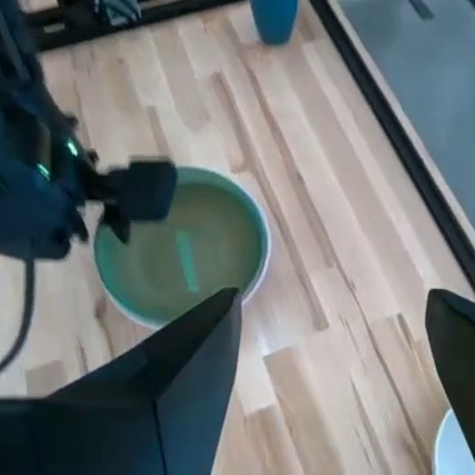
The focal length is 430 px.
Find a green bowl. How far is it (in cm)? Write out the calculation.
Location: (193, 255)
Edge pixels: (117, 305), (255, 202)
Size in the image = sqrt((255 - 117)^2 + (305 - 202)^2) = 172 px
Actual size: about 17.5 cm
Depth = focal length * actual size / size in the image = 430 * 17.5 / 172 = 43.8 cm
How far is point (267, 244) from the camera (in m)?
0.455
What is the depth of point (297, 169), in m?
0.599
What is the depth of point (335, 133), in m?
0.623
